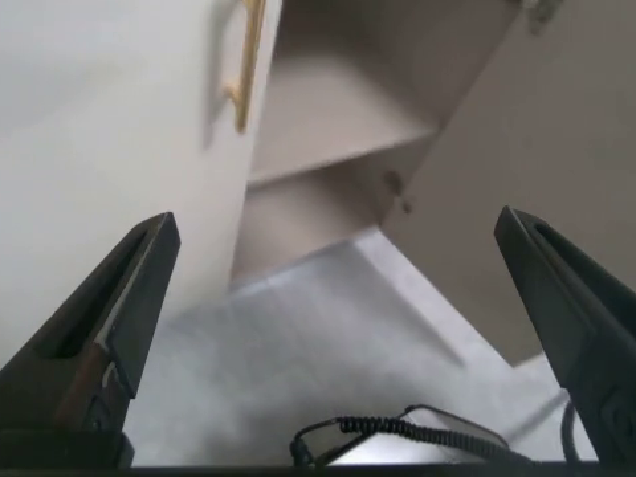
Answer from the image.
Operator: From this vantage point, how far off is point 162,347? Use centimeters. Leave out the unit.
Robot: 81.1
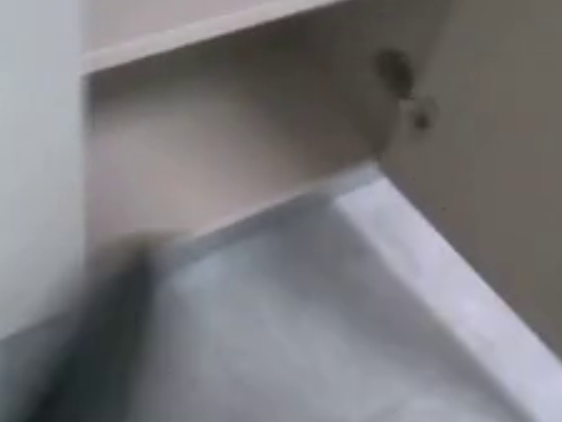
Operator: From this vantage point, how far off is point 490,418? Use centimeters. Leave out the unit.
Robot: 92.5
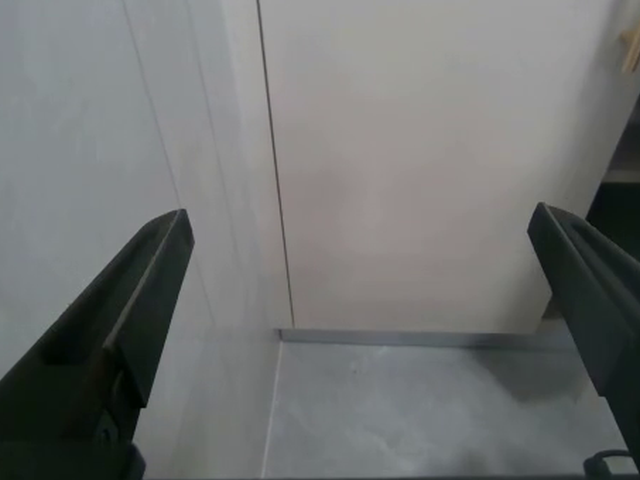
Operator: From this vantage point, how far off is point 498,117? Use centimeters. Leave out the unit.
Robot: 51.3
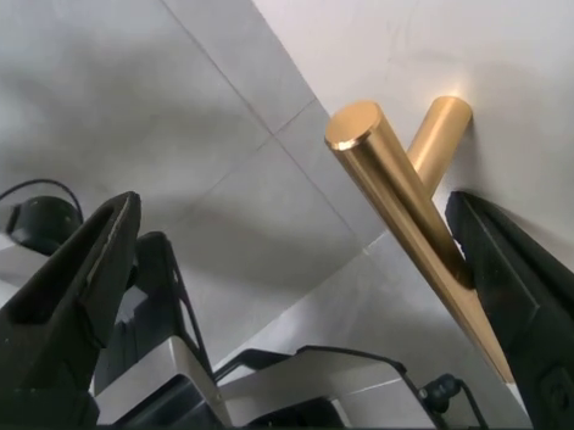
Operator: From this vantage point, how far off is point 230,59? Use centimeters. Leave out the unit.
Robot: 56.3
